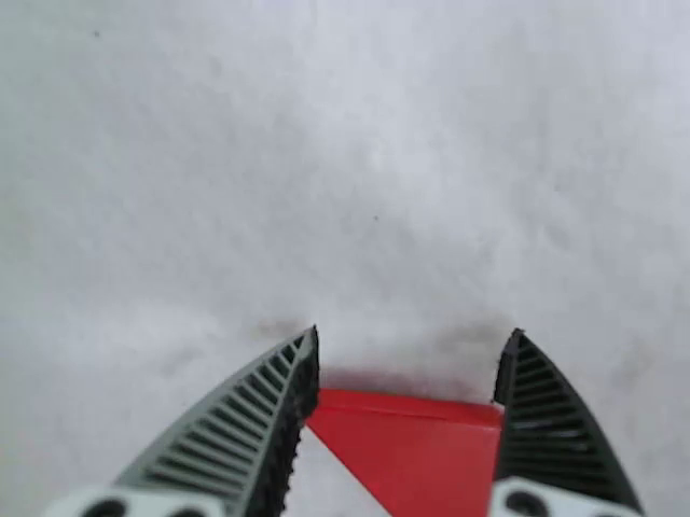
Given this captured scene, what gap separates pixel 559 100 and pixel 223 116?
0.07m

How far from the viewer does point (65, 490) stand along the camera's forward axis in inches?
5.33

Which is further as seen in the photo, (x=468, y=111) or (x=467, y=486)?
(x=467, y=486)

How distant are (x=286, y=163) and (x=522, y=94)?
0.05 meters

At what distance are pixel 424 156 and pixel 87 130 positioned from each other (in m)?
0.08

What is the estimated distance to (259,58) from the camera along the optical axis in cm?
10.5

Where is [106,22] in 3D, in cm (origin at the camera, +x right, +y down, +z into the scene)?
(-5.1, -5.0, 10.3)

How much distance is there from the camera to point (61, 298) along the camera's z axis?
0.12 meters

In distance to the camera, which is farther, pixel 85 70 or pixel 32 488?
pixel 32 488

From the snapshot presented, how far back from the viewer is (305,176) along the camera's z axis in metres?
0.11

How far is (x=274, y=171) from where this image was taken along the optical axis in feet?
0.37

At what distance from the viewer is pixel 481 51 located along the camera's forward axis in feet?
0.34

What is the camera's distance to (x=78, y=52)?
105 mm

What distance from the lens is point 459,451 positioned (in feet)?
0.41

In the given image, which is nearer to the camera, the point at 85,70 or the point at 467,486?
the point at 85,70

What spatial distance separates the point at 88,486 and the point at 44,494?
14 mm

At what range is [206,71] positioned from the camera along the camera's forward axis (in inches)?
4.17

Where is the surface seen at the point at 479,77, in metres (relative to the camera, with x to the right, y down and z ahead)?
(0.029, -0.040, 0.106)

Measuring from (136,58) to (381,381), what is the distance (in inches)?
3.73

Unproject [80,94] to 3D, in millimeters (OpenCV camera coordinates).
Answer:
(-58, -36, 107)
